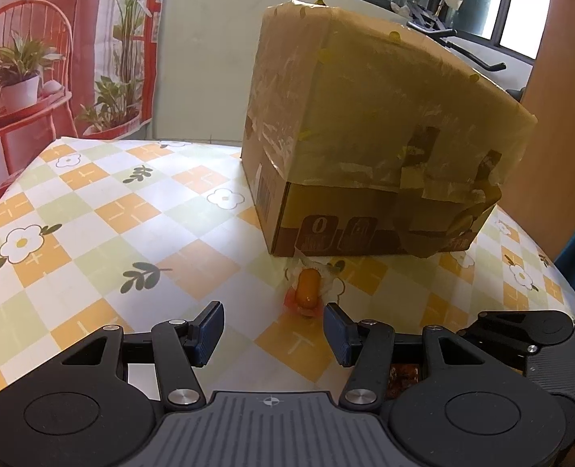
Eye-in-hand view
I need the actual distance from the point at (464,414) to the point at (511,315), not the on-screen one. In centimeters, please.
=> ~19.1 cm
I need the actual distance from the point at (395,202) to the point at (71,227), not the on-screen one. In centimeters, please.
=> ~31.6 cm
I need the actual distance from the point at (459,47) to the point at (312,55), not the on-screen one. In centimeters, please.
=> ~152.8 cm
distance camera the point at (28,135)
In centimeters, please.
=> ~60.5 cm
